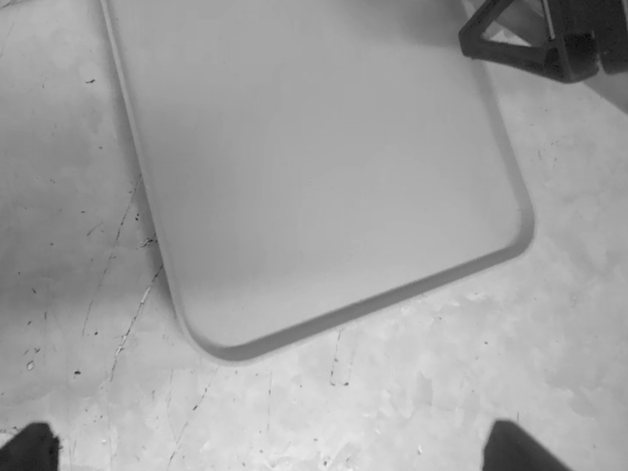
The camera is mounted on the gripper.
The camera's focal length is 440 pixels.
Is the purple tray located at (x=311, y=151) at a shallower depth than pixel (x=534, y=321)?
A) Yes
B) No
A)
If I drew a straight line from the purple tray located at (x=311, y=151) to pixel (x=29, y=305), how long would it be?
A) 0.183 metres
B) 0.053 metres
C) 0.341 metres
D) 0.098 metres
A)
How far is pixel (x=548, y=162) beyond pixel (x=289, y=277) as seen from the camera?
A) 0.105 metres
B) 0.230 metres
A)
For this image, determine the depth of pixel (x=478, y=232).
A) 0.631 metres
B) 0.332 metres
B)
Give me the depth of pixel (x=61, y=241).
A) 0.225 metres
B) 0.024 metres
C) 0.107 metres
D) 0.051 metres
A)
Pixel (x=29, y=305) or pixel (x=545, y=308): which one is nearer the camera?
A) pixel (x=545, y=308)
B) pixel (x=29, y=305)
B)
